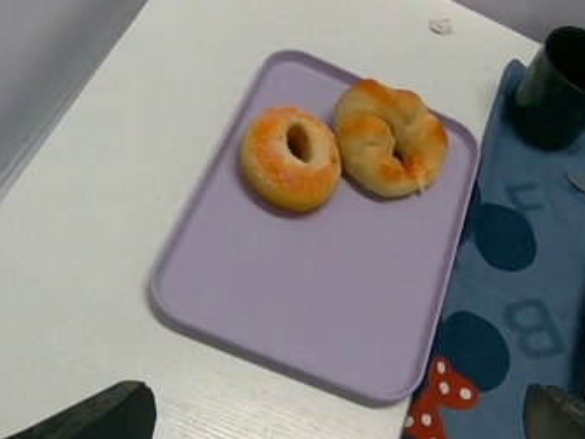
the red bow approach depth from the fingertips	223 millimeters
the red bow horizontal side vs hand	right
